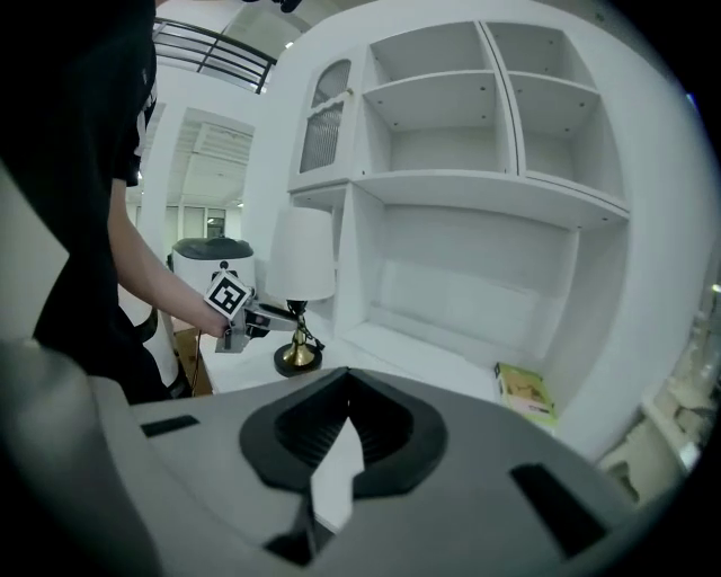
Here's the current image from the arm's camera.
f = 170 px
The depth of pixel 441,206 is 52.7 centimetres.
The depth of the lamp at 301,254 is 31.0 centimetres.
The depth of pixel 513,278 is 43.2 centimetres.
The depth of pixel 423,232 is 57.6 centimetres.
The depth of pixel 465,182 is 29.2 centimetres.
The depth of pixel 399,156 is 56.3 centimetres.
